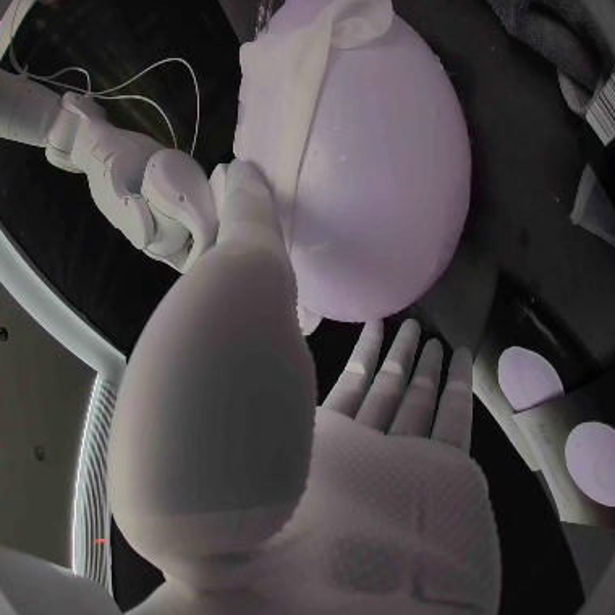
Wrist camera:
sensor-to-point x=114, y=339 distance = 116 centimeters
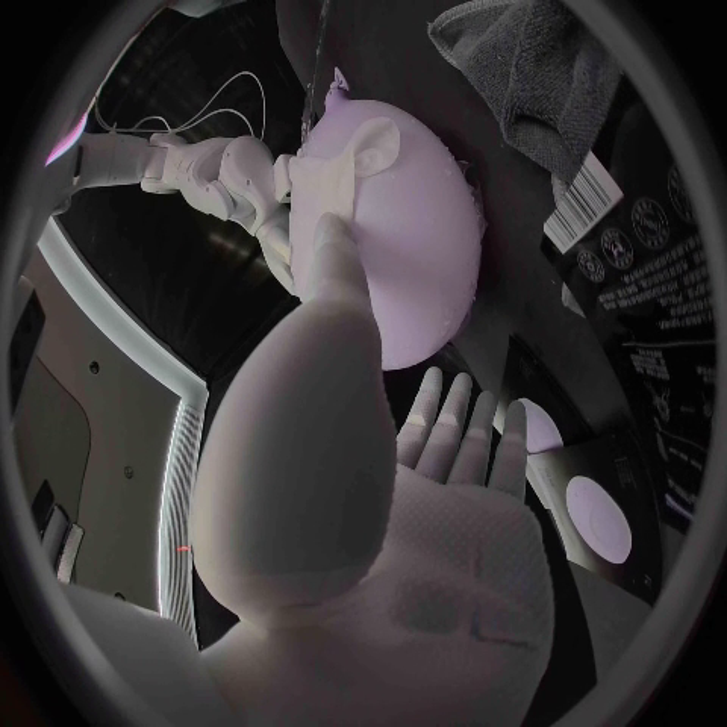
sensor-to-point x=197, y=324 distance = 105 centimeters
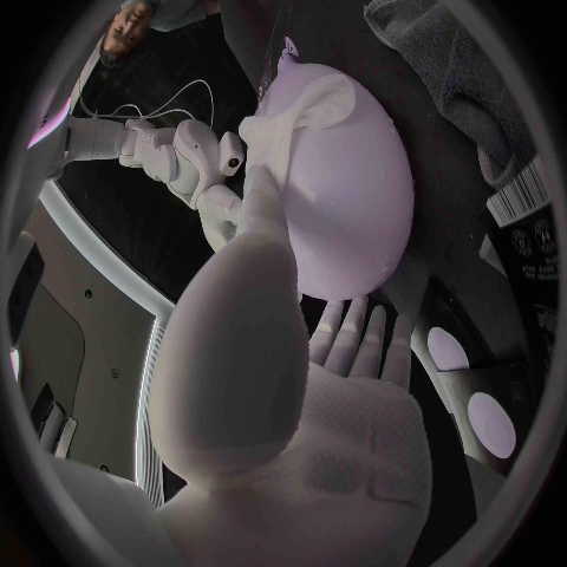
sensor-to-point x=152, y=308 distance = 119 centimeters
